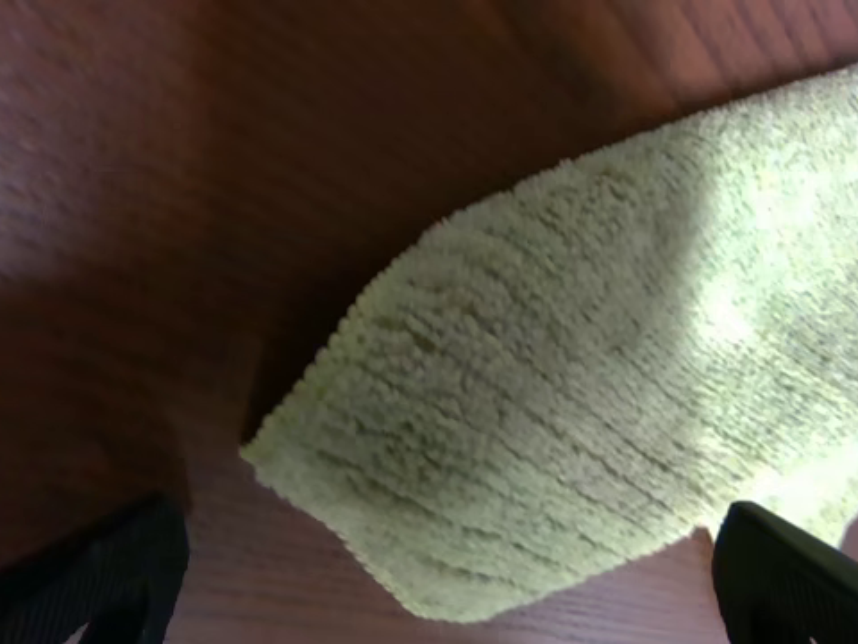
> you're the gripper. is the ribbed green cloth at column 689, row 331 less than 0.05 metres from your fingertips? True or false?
false
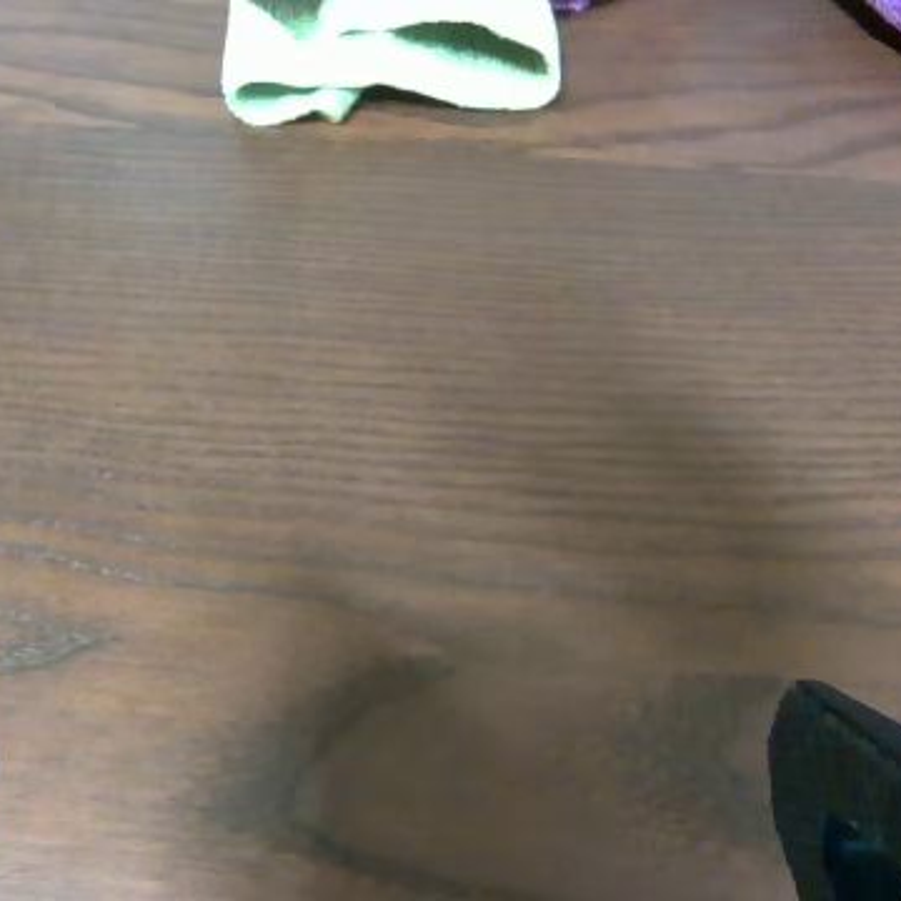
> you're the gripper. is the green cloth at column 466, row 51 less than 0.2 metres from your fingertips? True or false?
false
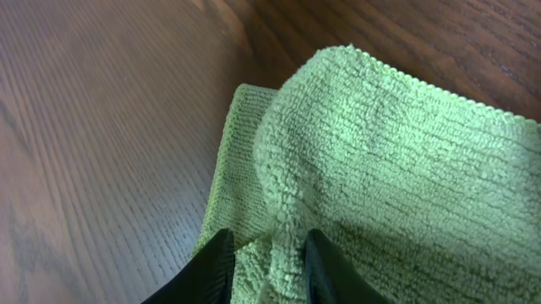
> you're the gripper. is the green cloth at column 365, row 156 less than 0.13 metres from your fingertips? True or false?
true
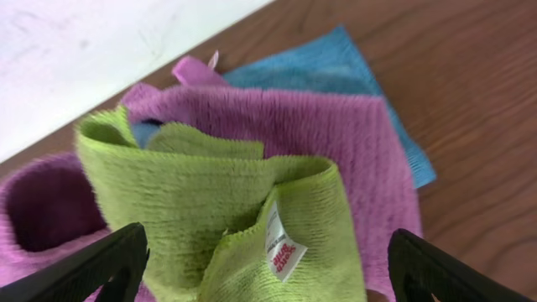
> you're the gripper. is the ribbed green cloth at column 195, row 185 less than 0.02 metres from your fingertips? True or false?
false
